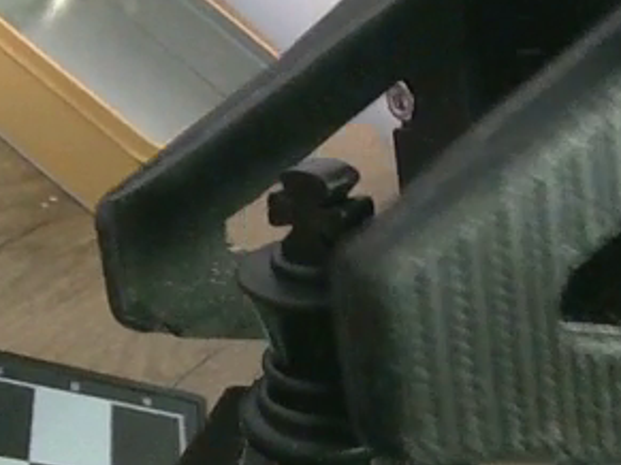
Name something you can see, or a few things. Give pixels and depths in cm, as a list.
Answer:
- black king (308, 316): 7.0 cm

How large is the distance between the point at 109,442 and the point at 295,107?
10.53 inches

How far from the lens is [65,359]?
375 millimetres

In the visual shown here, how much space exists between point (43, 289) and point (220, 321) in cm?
31.5

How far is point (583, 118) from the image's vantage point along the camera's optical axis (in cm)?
6.0

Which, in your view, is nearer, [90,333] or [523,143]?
[523,143]

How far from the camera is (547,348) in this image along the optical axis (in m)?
0.062

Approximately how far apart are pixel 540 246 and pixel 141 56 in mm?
549

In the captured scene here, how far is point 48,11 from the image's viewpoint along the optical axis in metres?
0.550

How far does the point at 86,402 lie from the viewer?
34.5cm

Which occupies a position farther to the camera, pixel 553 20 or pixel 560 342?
pixel 553 20

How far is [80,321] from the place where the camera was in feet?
1.290

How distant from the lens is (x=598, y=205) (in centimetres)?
6.1

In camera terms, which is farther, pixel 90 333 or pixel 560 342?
pixel 90 333

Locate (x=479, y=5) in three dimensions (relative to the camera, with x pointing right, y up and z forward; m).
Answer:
(0.025, 0.034, 0.122)

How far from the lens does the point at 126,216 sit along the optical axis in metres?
0.091

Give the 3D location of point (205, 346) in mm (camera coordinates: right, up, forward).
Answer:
(-52, -56, 428)

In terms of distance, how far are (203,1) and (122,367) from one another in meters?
0.285
